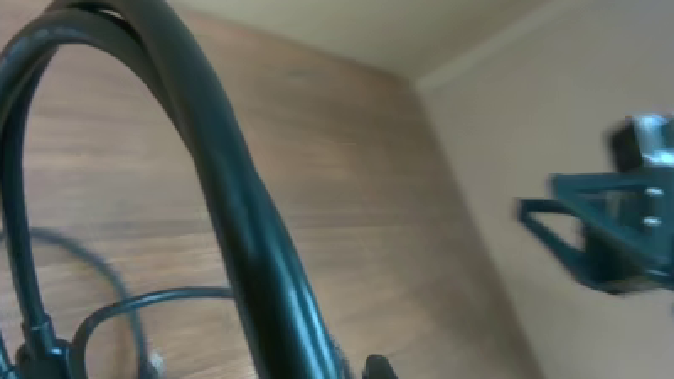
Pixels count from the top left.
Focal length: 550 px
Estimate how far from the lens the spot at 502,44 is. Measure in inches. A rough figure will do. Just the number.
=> 34
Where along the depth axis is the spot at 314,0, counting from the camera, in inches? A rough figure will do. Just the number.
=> 25
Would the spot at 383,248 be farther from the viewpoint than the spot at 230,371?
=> yes
